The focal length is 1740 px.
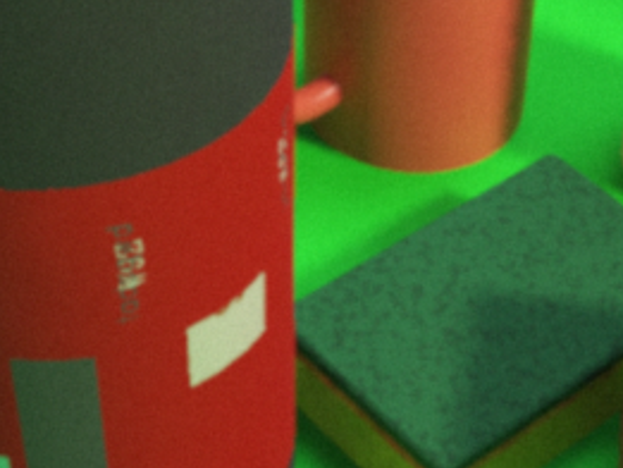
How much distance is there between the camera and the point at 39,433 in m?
0.335

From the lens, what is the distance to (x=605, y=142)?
53.4 cm

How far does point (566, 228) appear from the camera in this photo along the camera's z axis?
466mm

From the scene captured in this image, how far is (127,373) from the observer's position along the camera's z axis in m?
0.327
